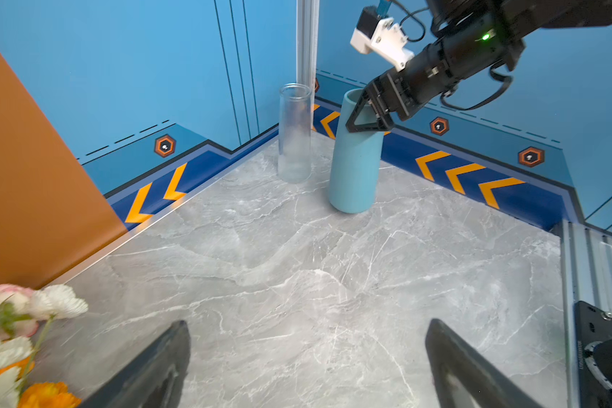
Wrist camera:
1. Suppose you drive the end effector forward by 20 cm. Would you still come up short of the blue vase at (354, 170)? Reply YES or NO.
YES
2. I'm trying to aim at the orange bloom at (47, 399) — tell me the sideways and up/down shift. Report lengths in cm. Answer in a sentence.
Before approaching the orange bloom at (47, 399), the arm must first move 30.6 cm to the left and 24.3 cm down.
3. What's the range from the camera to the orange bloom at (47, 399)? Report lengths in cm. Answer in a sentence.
Looking through the camera, the orange bloom at (47, 399) is about 28.5 cm away.
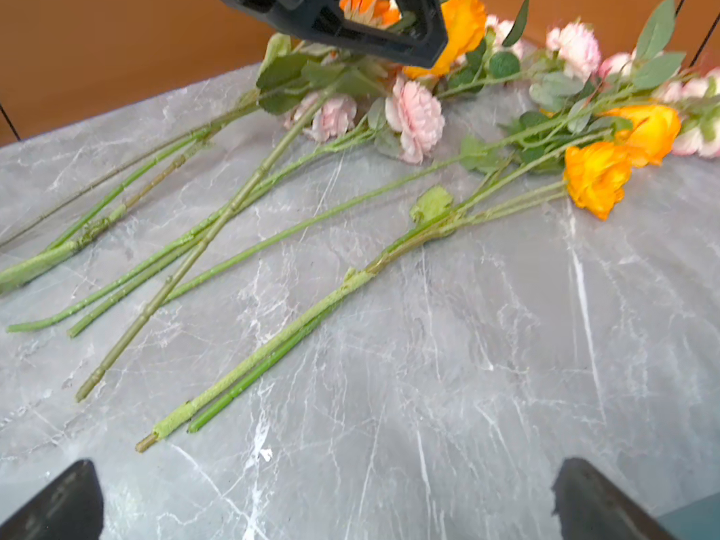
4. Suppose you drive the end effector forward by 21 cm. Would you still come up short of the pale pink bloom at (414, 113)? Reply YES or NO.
YES
